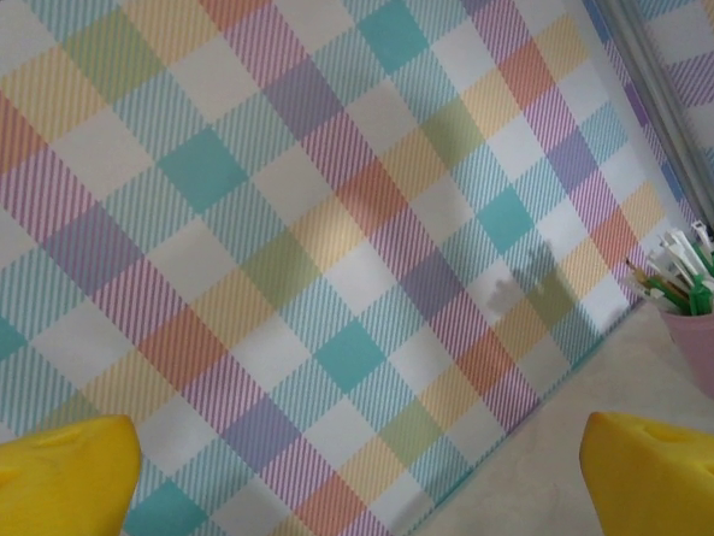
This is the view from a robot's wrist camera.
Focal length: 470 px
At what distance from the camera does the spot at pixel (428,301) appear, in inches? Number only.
30.3

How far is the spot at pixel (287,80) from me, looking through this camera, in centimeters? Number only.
66.1

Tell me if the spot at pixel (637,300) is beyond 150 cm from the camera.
No

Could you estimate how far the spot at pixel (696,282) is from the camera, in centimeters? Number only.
55.9

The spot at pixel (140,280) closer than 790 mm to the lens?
Yes

